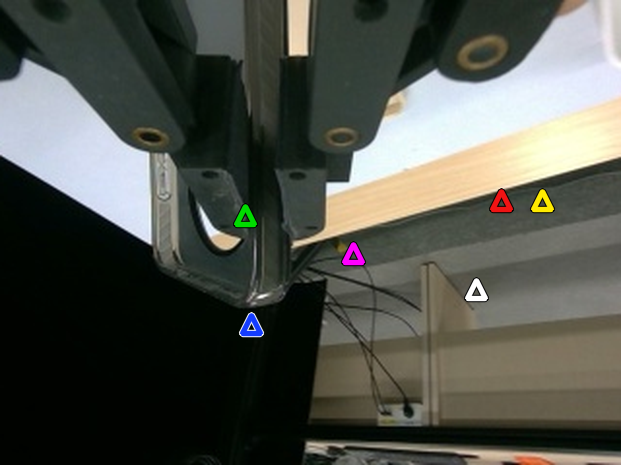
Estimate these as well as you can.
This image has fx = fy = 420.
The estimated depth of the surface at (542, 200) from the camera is 1.44 m.
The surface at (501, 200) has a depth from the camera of 1.46 m.
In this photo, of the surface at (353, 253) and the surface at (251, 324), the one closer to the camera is the surface at (251, 324).
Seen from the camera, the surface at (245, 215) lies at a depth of 0.10 m.
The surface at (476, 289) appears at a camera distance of 2.02 m.
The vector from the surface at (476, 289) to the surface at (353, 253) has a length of 0.65 m.
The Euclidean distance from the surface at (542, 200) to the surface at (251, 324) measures 1.09 m.
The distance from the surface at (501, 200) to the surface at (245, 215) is 1.53 m.
